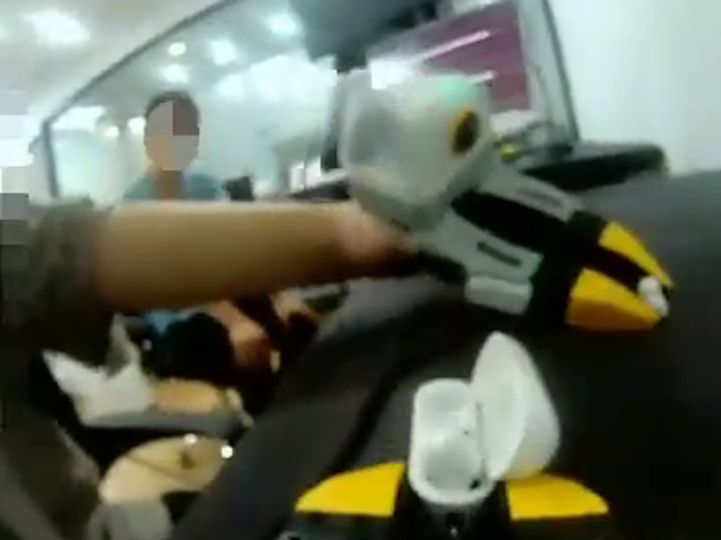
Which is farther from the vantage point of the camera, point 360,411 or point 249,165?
point 249,165

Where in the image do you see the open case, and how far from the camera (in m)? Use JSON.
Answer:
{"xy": [479, 426], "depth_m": 0.104}

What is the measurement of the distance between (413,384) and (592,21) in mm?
1794

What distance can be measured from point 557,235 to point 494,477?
0.166 metres

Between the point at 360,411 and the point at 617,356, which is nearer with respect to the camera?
the point at 617,356

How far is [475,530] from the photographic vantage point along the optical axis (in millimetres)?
91

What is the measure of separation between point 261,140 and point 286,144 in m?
0.346

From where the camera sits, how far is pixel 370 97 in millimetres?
193

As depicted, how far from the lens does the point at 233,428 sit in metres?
0.527

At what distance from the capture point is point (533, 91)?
0.620 m

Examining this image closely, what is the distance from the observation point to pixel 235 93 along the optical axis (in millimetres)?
3002

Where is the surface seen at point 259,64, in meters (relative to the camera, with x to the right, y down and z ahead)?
(-0.795, -1.473, 2.885)

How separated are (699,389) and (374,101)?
0.613 ft

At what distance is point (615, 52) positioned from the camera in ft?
4.091

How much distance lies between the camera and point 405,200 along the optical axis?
0.210m

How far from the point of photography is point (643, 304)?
18.0 cm

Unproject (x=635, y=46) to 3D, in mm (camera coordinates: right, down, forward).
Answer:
(837, -734, 1049)

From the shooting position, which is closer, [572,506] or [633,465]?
[572,506]
